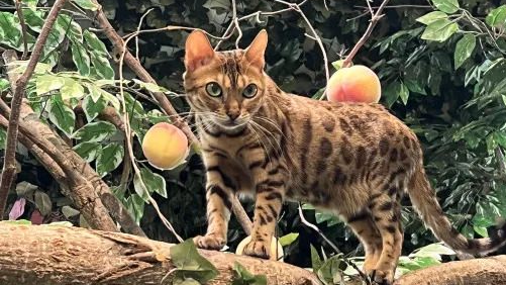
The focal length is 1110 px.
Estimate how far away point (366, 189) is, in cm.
140.4
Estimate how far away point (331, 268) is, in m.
1.26
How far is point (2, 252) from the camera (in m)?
1.08
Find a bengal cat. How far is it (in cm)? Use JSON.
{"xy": [308, 159], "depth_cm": 137.3}
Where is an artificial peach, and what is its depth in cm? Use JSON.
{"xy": [353, 85], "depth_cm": 151.3}
